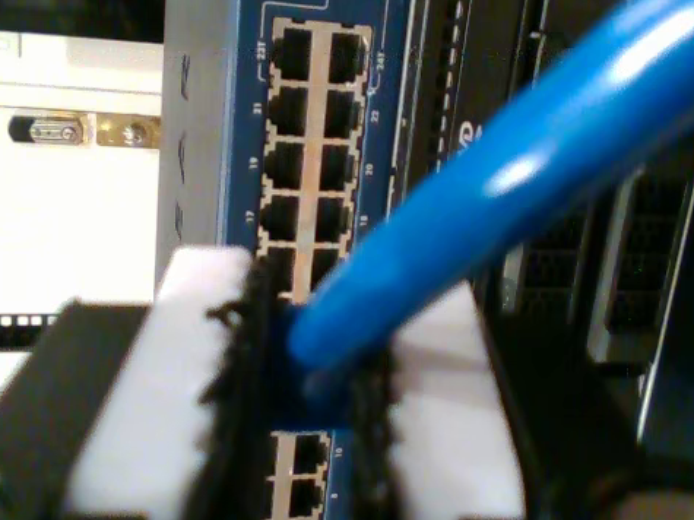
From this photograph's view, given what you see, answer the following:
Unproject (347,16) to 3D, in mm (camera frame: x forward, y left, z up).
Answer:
(230, 0, 62)

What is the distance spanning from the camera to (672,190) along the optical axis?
0.245 meters

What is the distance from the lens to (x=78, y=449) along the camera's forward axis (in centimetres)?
7.0

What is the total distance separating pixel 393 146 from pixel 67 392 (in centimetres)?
17.5

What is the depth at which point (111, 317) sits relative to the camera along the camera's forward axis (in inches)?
3.52

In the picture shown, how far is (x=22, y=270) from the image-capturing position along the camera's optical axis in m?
2.316

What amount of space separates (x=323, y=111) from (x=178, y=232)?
126mm

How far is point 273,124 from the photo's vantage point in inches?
9.25

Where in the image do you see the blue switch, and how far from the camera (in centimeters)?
(314, 146), 23.8 centimeters

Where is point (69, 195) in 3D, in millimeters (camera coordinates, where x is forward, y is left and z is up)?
(2317, 720, 169)

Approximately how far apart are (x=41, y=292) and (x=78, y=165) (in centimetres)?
34.7

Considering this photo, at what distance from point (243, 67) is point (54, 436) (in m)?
0.170

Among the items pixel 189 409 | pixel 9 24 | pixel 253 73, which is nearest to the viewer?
pixel 189 409

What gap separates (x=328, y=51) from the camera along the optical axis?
23.1cm

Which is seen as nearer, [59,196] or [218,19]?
[218,19]

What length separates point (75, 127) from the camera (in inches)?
90.47

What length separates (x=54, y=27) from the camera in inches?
85.23

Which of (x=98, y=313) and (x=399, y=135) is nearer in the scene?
(x=98, y=313)

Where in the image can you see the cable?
(563, 132)
